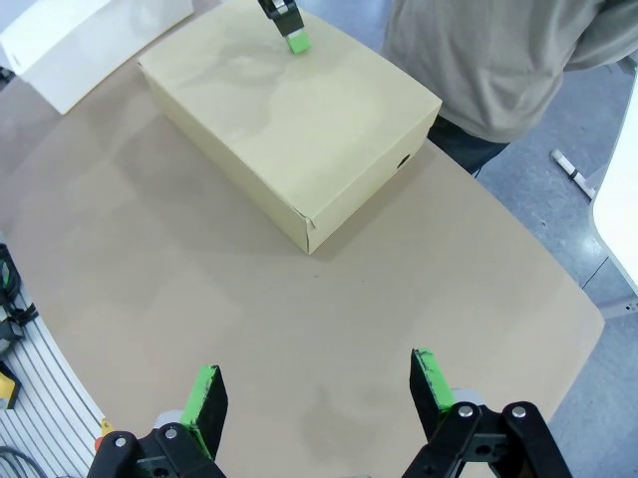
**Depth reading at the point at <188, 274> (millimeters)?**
444 millimetres

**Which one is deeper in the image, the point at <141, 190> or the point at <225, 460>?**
The point at <141, 190>

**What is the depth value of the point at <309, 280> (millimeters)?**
442 millimetres

